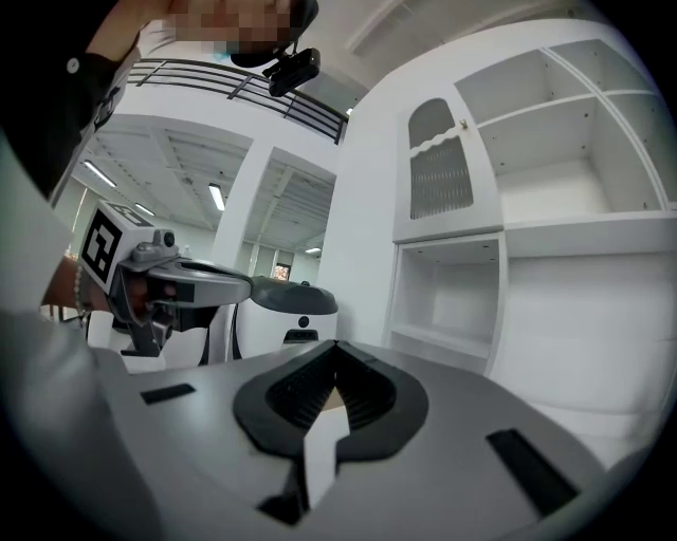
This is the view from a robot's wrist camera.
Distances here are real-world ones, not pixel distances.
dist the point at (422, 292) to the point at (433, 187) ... 0.35 meters
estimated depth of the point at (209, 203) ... 3.17 meters
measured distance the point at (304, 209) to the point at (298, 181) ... 0.97 meters
